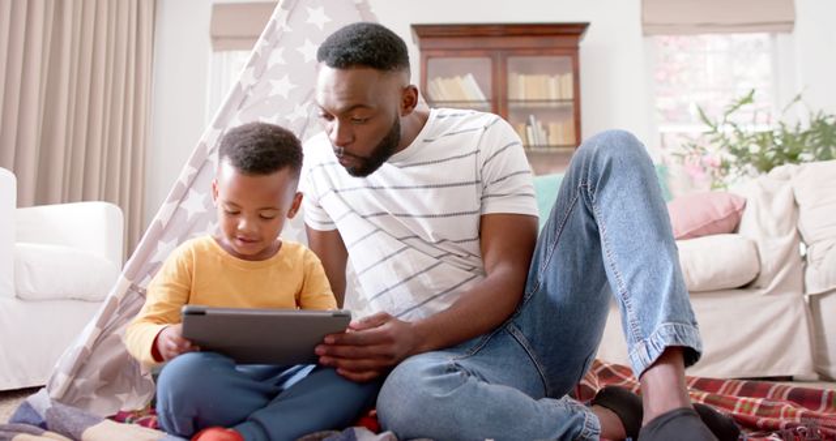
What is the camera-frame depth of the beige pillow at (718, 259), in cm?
220.9
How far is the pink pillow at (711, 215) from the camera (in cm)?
243.4
